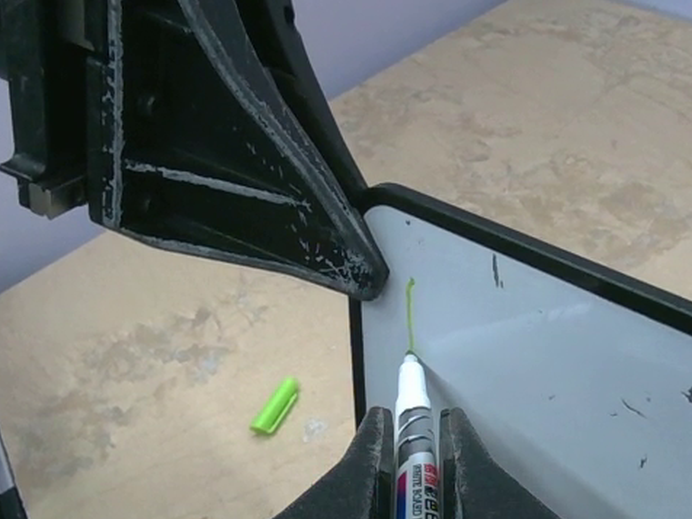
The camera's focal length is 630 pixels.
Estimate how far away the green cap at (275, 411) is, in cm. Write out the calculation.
Real size ≈ 4.1 cm
Edge pixels: (260, 432), (297, 382)
Size in pixels = √((297 − 260)² + (432 − 382)²) = 62 px
Depth = focal length × real size / size in pixels = 630 × 4.1 / 62 = 41.7 cm
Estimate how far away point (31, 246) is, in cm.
58.5
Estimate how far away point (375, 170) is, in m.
0.560
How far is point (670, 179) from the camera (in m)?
0.476
